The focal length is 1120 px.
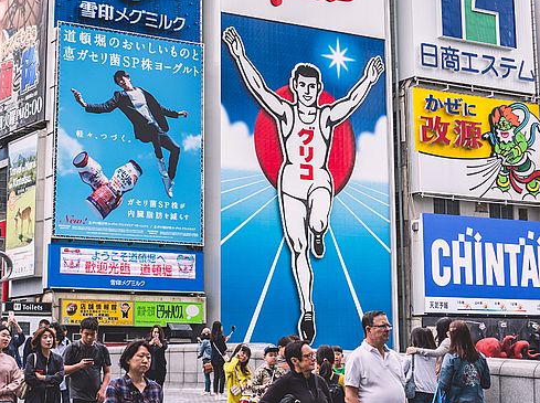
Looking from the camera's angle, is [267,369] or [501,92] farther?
[501,92]

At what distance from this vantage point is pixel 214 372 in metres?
28.8

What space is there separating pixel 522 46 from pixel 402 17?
24.0ft

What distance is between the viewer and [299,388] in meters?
9.37

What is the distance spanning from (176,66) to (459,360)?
116 ft

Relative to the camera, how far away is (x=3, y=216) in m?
46.6

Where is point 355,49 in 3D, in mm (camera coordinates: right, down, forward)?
(3866, -6932, 50735)

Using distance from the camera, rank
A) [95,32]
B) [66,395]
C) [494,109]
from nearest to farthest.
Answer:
[66,395] → [95,32] → [494,109]

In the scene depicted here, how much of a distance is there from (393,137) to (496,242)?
7099 millimetres

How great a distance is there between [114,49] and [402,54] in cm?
1596

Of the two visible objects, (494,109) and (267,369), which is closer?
(267,369)

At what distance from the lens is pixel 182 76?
45.1 m

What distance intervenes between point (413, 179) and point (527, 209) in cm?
797

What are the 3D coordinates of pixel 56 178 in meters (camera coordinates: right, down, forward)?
(-8.01, -0.87, 41.72)

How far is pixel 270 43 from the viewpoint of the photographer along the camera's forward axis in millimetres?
48220

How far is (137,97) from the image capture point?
144 feet

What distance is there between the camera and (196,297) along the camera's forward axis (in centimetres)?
4478

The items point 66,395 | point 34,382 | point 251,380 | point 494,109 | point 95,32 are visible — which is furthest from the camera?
point 494,109

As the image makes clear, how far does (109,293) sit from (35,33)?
1077 cm

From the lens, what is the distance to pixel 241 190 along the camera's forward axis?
4636 cm

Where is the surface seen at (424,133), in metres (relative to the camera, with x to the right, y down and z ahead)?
(7.30, -3.24, 52.92)

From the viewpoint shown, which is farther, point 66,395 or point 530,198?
point 530,198

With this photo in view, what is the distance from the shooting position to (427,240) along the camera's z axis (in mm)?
51655
